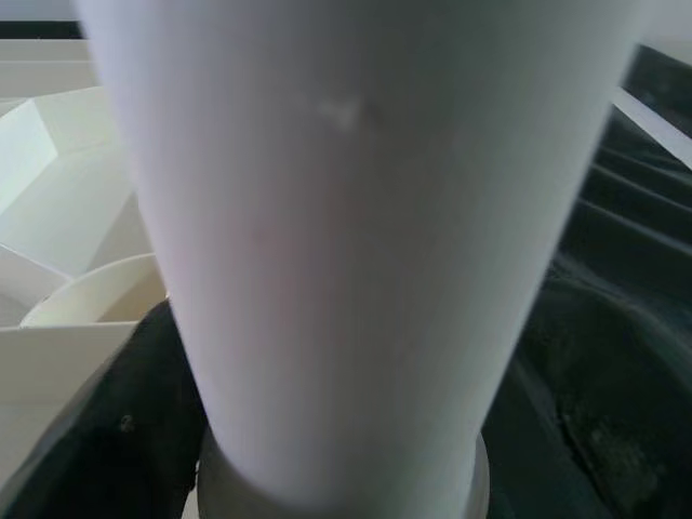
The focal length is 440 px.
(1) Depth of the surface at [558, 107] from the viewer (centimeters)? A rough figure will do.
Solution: 5
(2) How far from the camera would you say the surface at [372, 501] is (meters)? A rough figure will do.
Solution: 0.06
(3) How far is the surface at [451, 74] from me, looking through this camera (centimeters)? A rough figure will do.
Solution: 4
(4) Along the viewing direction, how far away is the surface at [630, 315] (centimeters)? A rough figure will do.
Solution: 6
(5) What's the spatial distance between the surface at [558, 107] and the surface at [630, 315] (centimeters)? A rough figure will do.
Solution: 3
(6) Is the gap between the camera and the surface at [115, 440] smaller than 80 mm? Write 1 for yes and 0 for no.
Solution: 1
